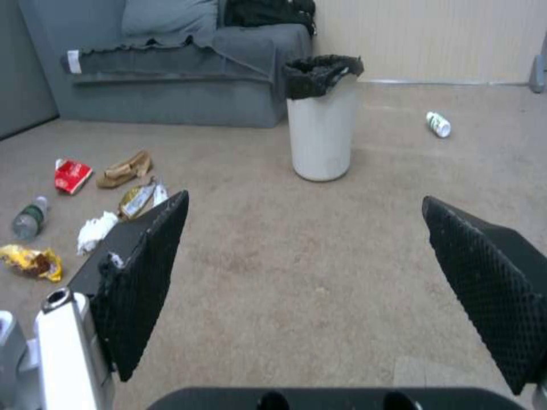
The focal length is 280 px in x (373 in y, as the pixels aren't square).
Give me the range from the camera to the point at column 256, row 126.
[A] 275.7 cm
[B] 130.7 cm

[B]

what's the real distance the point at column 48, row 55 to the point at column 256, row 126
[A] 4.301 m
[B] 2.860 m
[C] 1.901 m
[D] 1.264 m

[D]

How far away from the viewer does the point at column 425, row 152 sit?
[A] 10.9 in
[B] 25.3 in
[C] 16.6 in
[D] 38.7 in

[D]

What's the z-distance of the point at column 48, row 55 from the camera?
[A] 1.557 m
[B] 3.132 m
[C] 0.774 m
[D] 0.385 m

[A]

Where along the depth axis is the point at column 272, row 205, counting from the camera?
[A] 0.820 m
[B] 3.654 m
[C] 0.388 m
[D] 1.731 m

[A]

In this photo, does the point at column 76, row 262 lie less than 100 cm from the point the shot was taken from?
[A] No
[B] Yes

[B]

